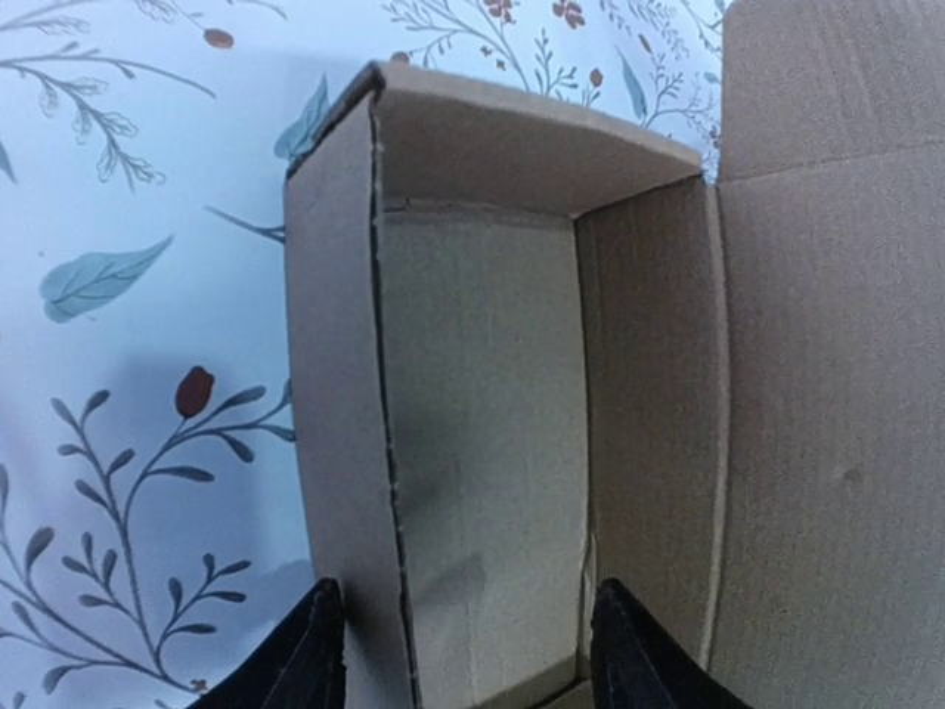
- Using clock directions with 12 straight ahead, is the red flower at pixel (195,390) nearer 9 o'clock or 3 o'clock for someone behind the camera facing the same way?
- 9 o'clock
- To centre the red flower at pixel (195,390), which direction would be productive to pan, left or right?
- Left
